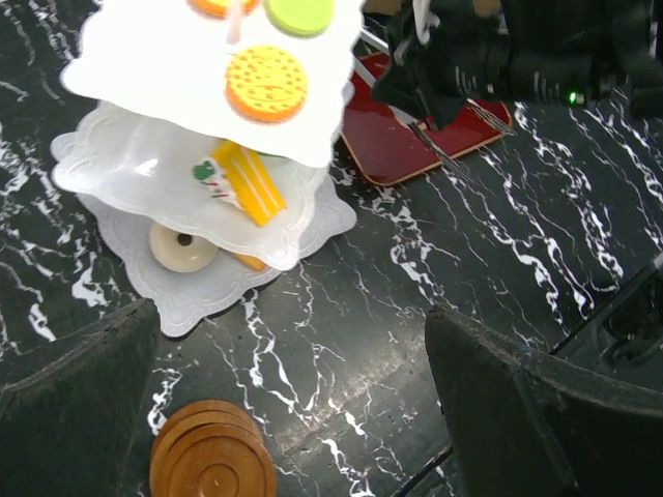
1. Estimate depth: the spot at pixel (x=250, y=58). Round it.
About 10 in.
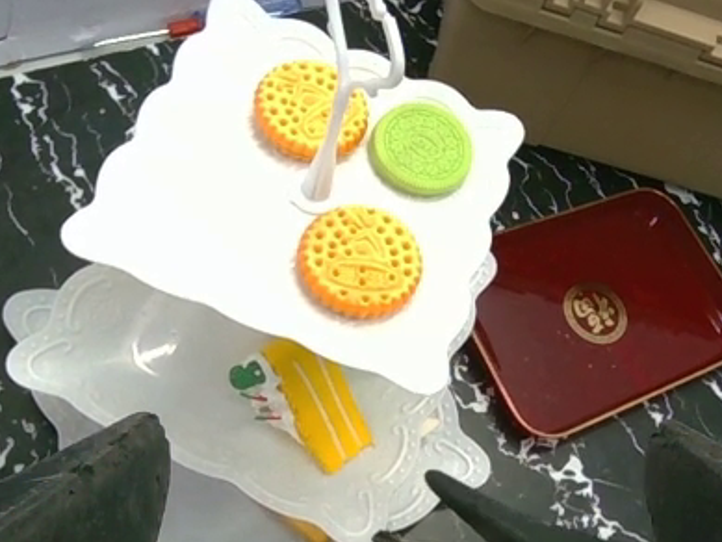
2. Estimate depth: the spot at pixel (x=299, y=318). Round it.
About 12 in.
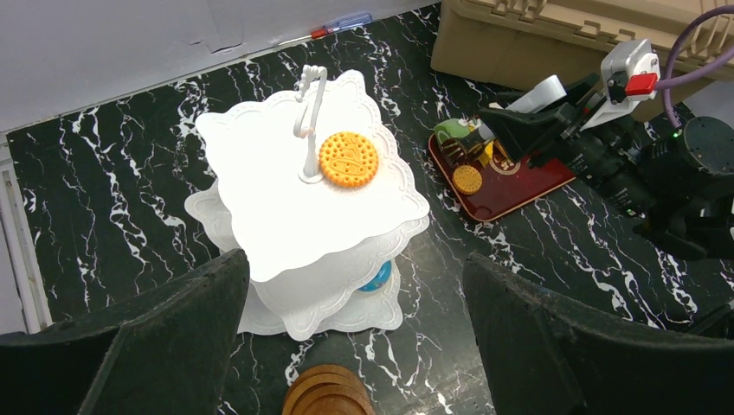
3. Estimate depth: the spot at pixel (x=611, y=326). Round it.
About 3 in.
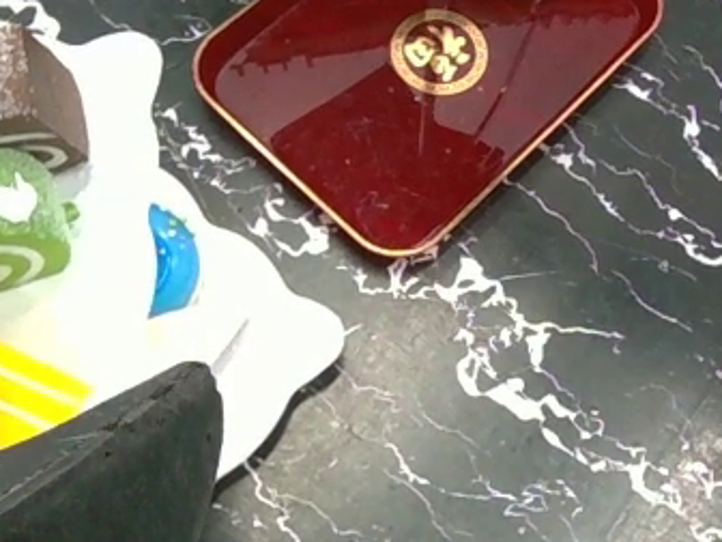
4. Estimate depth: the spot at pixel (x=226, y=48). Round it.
About 21 in.
